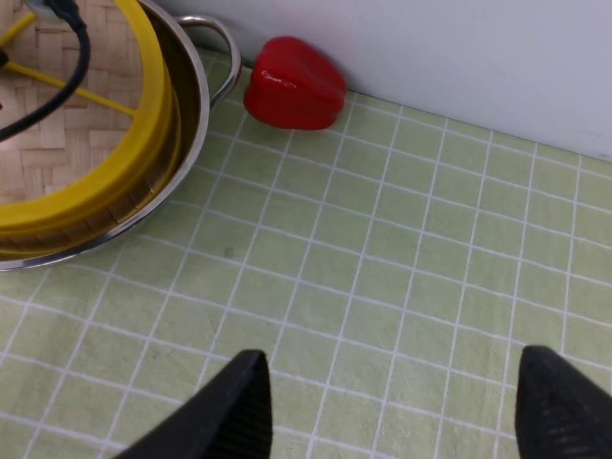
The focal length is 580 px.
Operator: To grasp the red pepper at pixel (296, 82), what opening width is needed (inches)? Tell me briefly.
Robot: 3.4 inches or so.
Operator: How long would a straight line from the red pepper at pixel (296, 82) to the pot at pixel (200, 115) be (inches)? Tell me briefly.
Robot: About 3.6 inches, straight-line.
